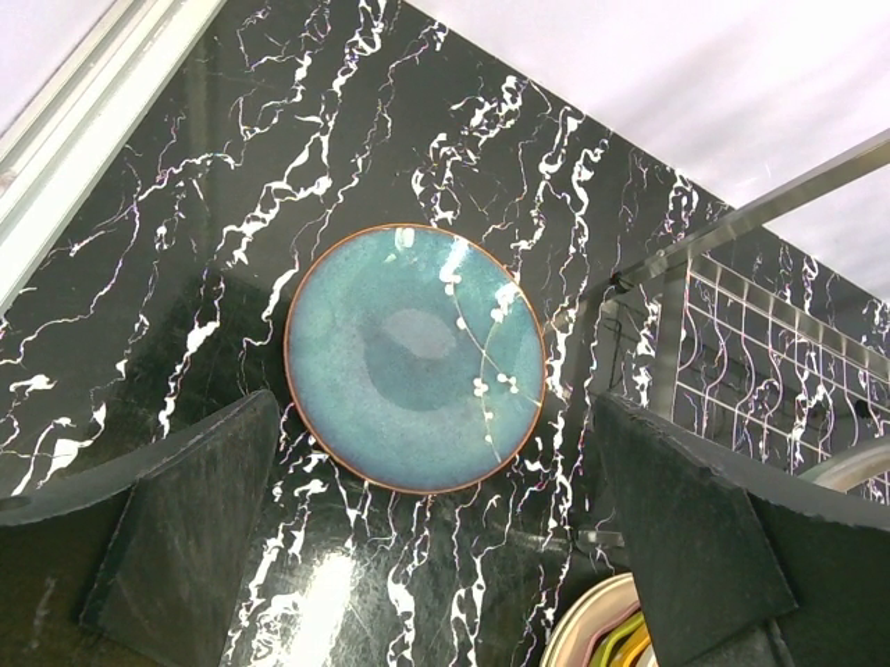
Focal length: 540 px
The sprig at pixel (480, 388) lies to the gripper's right.
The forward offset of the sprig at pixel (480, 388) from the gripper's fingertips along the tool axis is 18.0cm.
